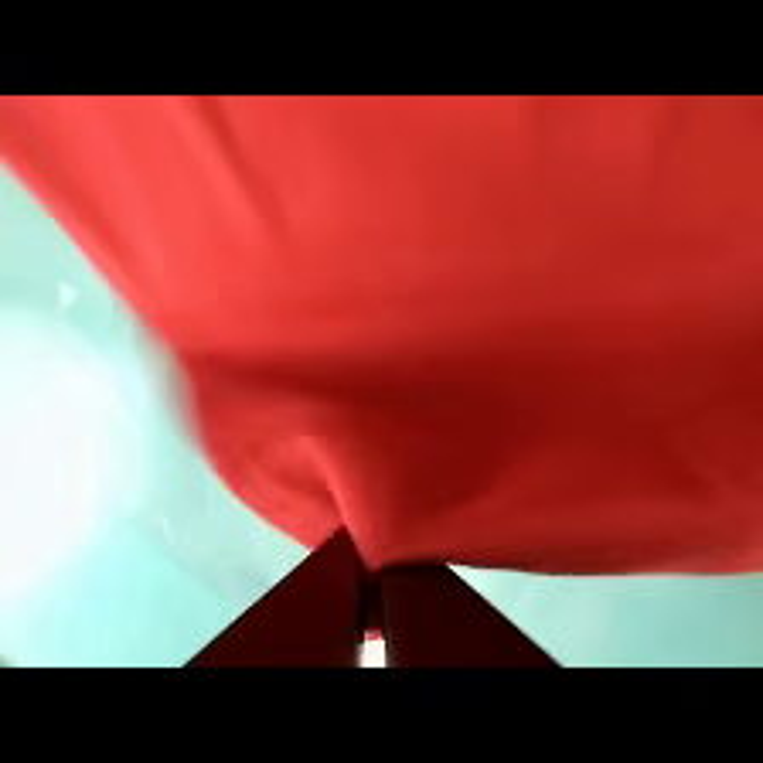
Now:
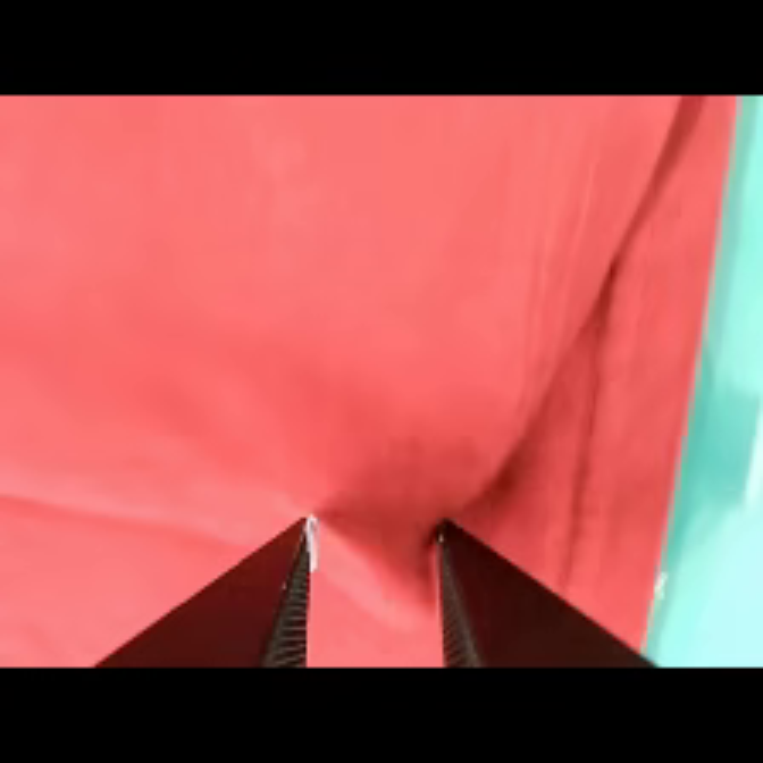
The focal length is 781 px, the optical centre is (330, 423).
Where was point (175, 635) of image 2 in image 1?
on the gripper
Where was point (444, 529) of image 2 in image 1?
on the gripper
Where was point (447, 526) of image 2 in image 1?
on the gripper
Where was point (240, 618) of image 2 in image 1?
on the gripper
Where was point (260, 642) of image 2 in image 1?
on the gripper
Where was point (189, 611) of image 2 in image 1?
on the gripper
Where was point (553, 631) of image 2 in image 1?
on the gripper
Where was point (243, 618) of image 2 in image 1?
on the gripper
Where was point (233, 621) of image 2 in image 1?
on the gripper
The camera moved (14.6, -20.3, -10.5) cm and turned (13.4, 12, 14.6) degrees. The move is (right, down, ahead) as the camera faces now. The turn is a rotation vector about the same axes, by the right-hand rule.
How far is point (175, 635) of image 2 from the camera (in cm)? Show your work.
Same point in image 1: it moves with the camera, so can't triangulate
Depth: about 11.3 cm
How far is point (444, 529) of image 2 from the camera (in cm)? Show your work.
Same point in image 1: it moves with the camera, so can't triangulate
Depth: about 15.8 cm
